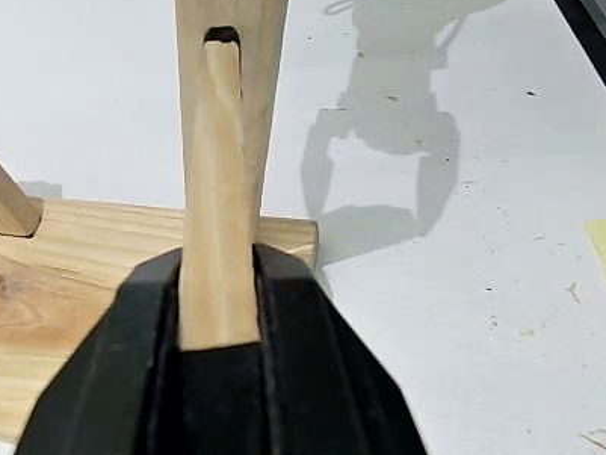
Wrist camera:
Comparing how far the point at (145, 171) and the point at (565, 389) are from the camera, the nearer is the point at (565, 389).
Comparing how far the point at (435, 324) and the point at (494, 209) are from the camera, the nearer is the point at (435, 324).
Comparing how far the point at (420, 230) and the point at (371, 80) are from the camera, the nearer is the point at (420, 230).
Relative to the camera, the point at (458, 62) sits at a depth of 36.3 cm.
